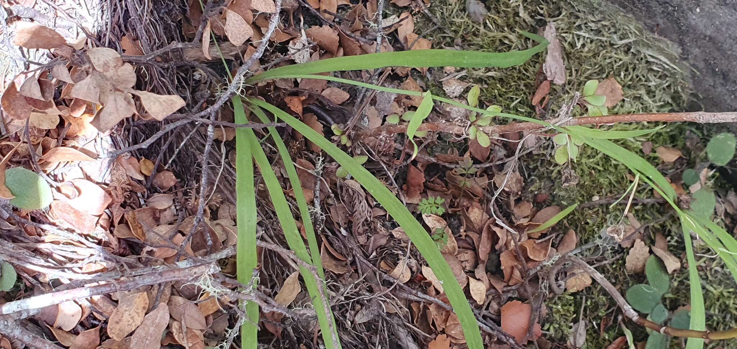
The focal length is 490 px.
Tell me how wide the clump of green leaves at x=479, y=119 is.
16 mm
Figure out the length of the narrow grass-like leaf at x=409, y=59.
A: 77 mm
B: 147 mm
B: 147 mm
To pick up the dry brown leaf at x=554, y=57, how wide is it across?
10 mm
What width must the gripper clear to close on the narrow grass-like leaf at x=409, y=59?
8 mm
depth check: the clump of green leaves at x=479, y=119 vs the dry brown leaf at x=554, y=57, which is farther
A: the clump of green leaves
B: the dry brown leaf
B: the dry brown leaf
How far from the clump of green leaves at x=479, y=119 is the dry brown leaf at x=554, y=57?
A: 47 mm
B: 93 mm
B: 93 mm
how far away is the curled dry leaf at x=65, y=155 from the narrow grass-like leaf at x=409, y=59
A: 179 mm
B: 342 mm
A: 179 mm
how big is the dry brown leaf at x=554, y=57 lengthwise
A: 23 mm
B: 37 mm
B: 37 mm
